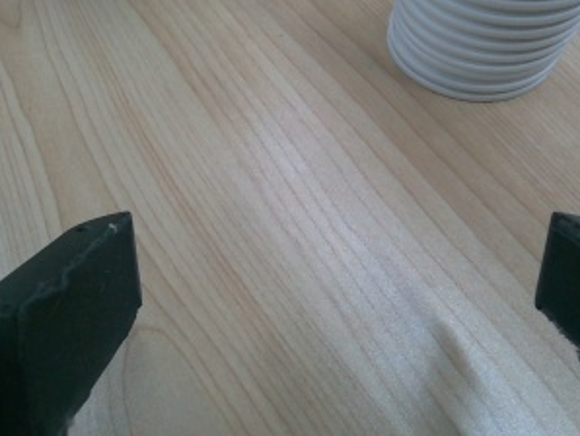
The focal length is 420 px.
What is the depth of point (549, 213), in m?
0.148
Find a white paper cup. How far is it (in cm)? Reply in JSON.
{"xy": [483, 22], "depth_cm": 14.2}
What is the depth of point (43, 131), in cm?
17.4
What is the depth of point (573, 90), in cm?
17.5
